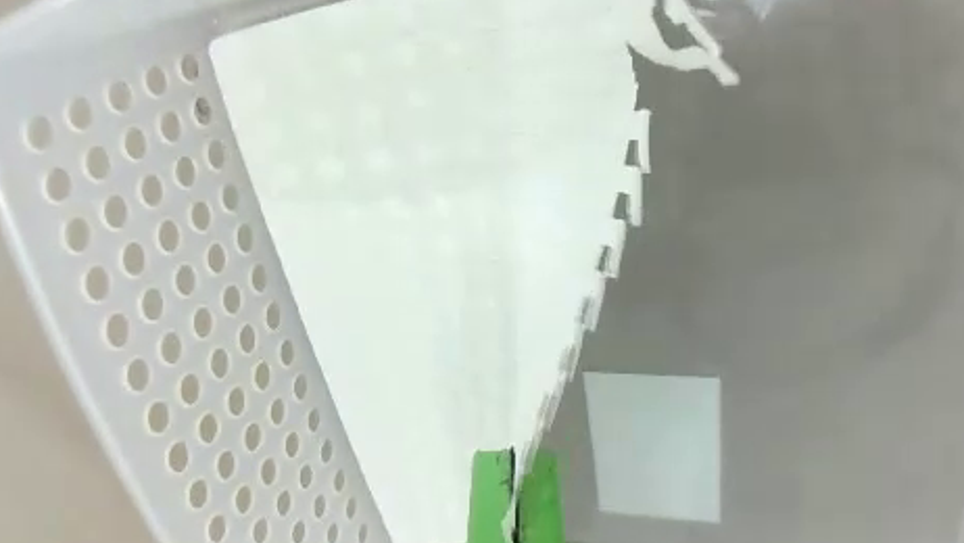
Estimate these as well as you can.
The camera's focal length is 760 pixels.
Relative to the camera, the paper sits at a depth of 19 cm.
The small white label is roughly 4 cm across.
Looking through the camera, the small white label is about 20 cm away.
